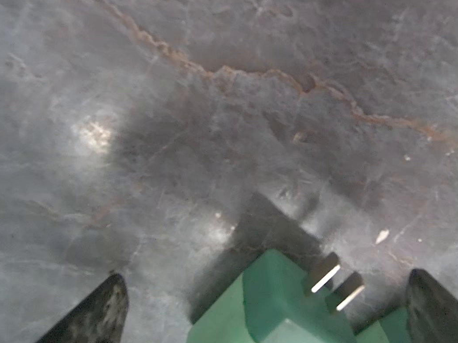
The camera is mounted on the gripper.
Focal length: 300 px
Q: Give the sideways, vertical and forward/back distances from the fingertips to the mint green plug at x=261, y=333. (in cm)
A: 0.0 to the right, then 0.1 down, then 0.9 back
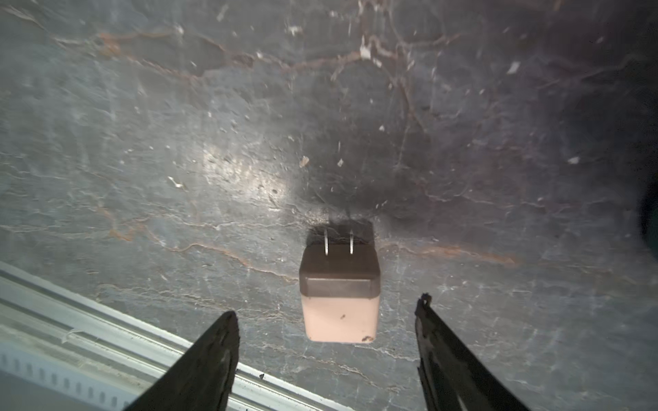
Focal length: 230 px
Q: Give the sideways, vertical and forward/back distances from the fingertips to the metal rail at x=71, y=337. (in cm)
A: 20.4 to the left, then 8.7 down, then 5.5 forward
